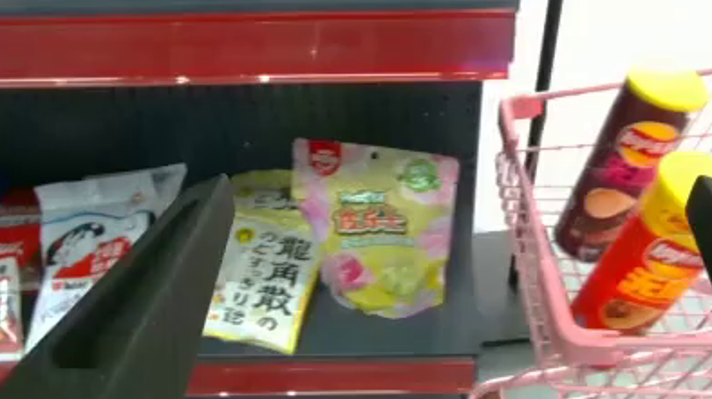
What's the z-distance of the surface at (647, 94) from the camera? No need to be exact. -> Roughly 47 centimetres from the viewpoint.
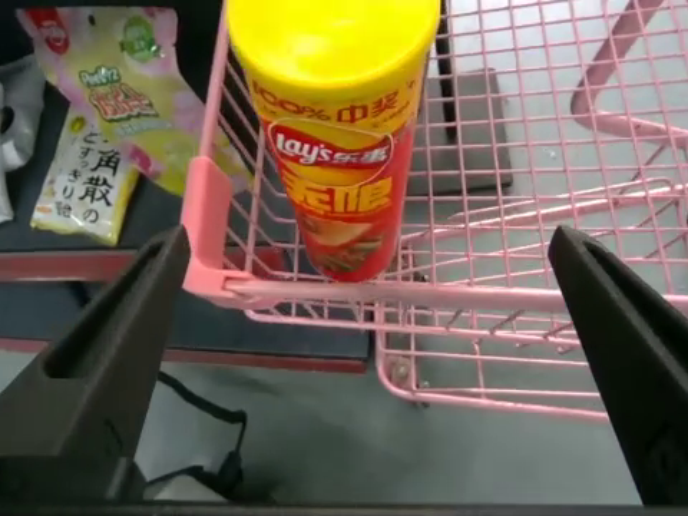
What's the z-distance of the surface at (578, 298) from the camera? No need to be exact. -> Roughly 11 centimetres from the viewpoint.
